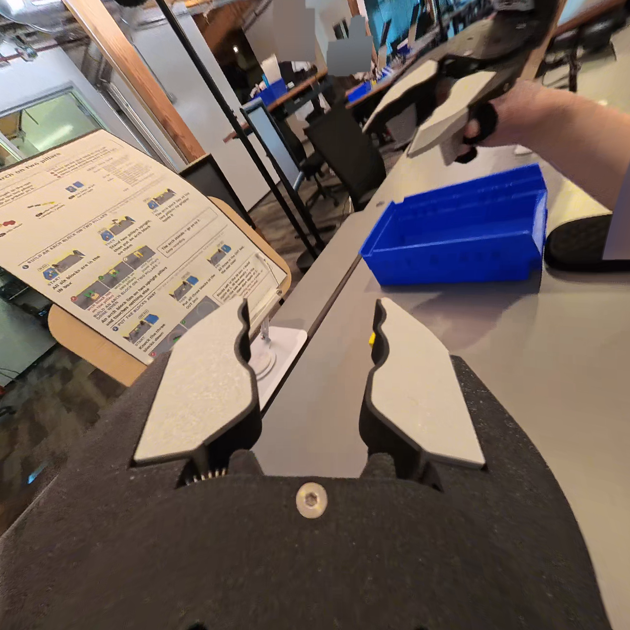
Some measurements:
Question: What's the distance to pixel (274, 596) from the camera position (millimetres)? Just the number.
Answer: 39

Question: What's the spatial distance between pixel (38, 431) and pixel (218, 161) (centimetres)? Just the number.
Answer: 459.3

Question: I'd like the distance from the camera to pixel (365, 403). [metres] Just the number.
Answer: 0.075

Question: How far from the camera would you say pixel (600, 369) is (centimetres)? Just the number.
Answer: 30.8

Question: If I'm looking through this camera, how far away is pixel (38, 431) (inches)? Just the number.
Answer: 114.8

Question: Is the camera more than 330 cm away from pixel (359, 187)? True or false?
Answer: false

